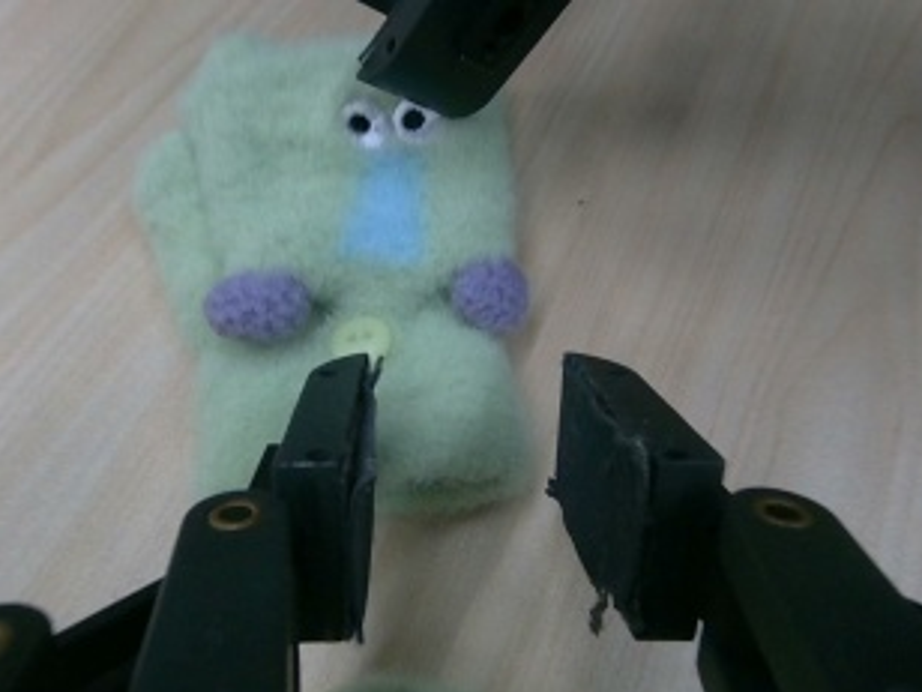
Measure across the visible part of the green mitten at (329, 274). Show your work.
Actual size ≈ 7.3 cm
Opposite edges: (169, 297), (516, 249)
Size in the image = √((516 − 169)² + (297 − 249)²) = 350 px
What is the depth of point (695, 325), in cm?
13.8
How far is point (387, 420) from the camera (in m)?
0.109
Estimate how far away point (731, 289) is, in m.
0.142
